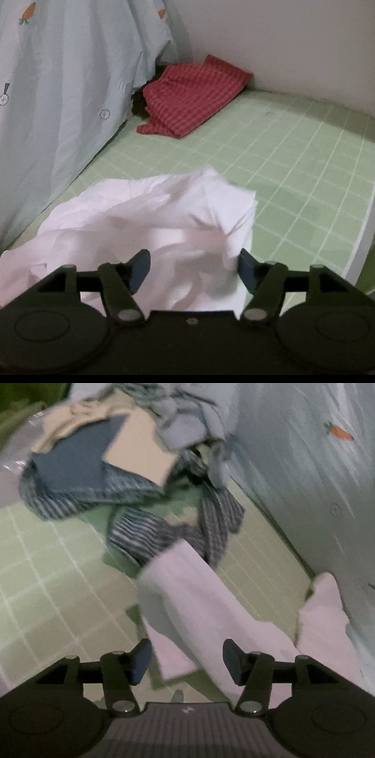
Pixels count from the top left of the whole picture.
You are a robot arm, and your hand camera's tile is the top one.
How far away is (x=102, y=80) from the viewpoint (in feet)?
1.55

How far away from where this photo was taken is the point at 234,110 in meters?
0.47

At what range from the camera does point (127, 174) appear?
0.43 meters

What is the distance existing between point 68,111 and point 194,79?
32.5 centimetres

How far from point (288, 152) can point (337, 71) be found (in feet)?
0.77

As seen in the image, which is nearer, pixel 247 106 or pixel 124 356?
pixel 124 356

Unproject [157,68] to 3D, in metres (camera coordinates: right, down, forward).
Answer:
(-0.092, -0.365, 0.577)

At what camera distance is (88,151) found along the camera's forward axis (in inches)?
20.75

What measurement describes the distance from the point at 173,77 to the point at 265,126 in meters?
0.29

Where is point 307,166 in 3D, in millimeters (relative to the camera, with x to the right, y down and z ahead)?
(187, -35, 296)

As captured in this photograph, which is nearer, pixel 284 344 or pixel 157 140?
pixel 284 344

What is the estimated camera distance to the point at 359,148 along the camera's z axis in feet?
0.92

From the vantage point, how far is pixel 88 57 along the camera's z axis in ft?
1.37

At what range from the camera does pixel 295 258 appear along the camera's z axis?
0.22 metres

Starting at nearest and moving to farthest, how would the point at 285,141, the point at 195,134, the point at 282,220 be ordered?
1. the point at 282,220
2. the point at 285,141
3. the point at 195,134

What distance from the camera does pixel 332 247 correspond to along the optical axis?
0.675 ft

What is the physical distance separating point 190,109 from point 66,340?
47.5 cm
